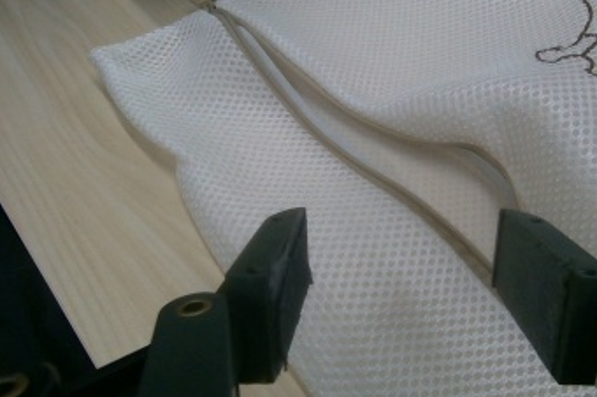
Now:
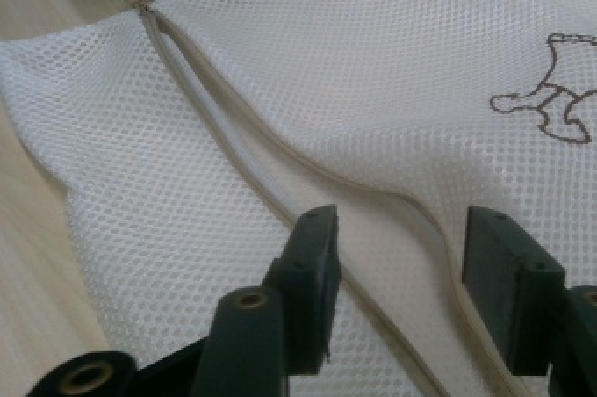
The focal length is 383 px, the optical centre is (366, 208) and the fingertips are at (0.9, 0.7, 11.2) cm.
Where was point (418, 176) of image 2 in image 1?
[481, 124]
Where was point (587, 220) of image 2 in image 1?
out of view
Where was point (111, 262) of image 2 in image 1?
[227, 216]
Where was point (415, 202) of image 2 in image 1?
[477, 149]
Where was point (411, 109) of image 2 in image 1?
[466, 72]
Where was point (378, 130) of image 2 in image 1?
[439, 89]
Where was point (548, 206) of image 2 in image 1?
out of view
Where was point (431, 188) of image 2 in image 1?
[493, 134]
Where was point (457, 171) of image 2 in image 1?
[517, 114]
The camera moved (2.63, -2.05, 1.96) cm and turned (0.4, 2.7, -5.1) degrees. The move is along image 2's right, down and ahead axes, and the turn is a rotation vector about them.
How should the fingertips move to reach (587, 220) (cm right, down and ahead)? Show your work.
Same point in image 1: out of view, so can't triangulate
Depth by eye: about 12.5 cm
Right of the camera = (x - centre x) * depth / focal length = (587 - 366) * 12.5 / 383 = 7.2 cm
Down from the camera = (y - centre y) * depth / focal length = (220 - 208) * 12.5 / 383 = 0.4 cm
Offset = (right, down, depth) - fingertips = (7.2, 0.4, 12.5) - (0.9, 0.7, 11.2) = (6.3, -0.3, 1.3) cm
Is that point where the fingertips would close? no
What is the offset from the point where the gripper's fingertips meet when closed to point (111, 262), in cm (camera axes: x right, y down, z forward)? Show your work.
Same point in image 1: (227, 216)
Lens distortion: small
Without the rotation = (227, 216) rotated by (-0.4, -2.7, 5.1) degrees = (206, 205)
Disparity in x = 206 - 111 = 95 px
Pixels from centre = 206 - 366 = -160 px
Depth = (focal length * move right - pixels from centre * move ahead) / disparity = (383 * 2.63 - (-160) * 1.96) / 95 = (1007.29 - (-313.6)) / 95 = 1320.89 / 95 = 13.9 cm
Right of the camera = (x - centre x) * depth / focal length = (111 - 366) * 13.9 / 383 = -9.3 cm
Down from the camera = (y - centre y) * depth / focal length = (262 - 208) * 13.9 / 383 = 2.0 cm
Offset = (right, down, depth) - fingertips = (-9.3, 2.0, 13.9) - (0.9, 0.7, 11.2) = (-10.2, 1.3, 2.7) cm
Is that point where the fingertips would close? no
